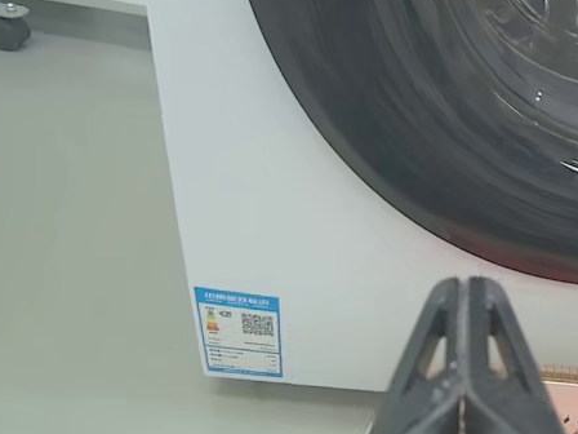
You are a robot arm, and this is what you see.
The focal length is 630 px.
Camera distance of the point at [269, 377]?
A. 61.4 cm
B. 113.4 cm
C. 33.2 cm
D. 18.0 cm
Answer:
A.
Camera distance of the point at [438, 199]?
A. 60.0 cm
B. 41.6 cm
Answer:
B.
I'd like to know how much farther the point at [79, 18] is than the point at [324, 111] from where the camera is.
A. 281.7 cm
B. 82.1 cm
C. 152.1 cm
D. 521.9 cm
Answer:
B.
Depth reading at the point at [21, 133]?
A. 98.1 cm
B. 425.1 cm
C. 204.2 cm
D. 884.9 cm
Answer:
A.
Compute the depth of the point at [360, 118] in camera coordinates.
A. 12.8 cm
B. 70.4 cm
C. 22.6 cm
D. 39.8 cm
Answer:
D.
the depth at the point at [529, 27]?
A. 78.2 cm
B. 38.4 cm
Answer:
B.
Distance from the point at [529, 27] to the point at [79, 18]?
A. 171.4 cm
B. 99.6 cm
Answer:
B.
